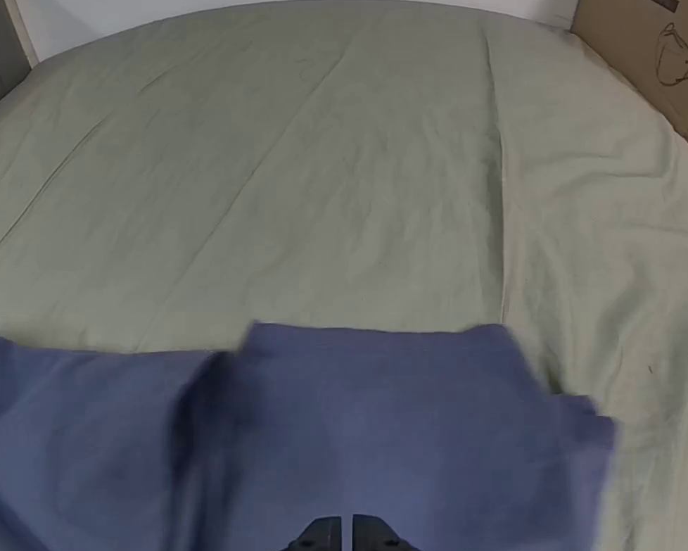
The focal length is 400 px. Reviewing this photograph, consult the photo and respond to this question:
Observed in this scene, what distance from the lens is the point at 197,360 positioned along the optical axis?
224 mm

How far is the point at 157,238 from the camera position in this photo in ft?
1.007

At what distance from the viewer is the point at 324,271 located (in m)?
0.279

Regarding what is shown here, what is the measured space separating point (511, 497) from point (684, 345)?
21.0cm

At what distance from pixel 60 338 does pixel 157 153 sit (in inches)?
8.91

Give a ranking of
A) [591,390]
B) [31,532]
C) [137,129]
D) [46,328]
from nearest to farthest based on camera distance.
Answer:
[31,532], [591,390], [46,328], [137,129]

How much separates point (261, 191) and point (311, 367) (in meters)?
0.176

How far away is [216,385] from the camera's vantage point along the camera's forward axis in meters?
0.219

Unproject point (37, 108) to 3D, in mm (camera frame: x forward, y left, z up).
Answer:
(566, 552, 341)

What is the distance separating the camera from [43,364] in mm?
226

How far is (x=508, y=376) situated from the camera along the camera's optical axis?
0.221 meters

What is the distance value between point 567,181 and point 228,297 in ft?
1.098

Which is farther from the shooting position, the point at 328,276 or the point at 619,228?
the point at 619,228

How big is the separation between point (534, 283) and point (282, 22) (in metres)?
0.719

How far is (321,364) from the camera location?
0.228m

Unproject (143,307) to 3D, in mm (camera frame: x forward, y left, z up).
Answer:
(263, 143, -18)

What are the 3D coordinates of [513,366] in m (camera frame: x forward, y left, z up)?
(0.226, -0.104, -0.052)

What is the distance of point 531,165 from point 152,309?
365 millimetres

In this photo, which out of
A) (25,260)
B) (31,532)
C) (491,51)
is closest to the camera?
(31,532)

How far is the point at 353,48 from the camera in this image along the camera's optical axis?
1.883 feet

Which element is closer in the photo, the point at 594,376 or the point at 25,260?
the point at 594,376

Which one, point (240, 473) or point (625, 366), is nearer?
point (240, 473)

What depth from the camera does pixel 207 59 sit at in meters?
0.577
